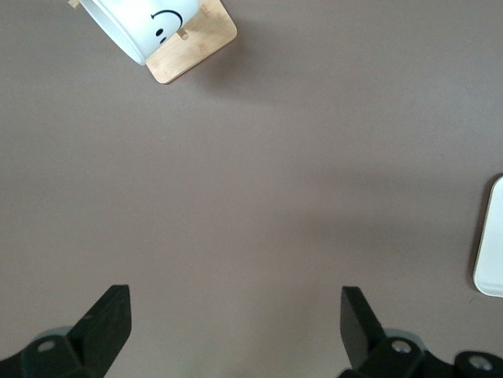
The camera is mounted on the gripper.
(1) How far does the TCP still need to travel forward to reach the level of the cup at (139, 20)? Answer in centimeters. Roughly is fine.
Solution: The fingertips would come level with the cup at (139, 20) after a forward move of 18 cm.
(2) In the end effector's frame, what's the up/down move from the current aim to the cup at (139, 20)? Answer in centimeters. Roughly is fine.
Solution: To line the gripper up with the cup at (139, 20) in its own frame, it must move 18 cm up.
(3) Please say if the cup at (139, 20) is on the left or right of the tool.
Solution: With the gripper as reference, the cup at (139, 20) sits to the left.
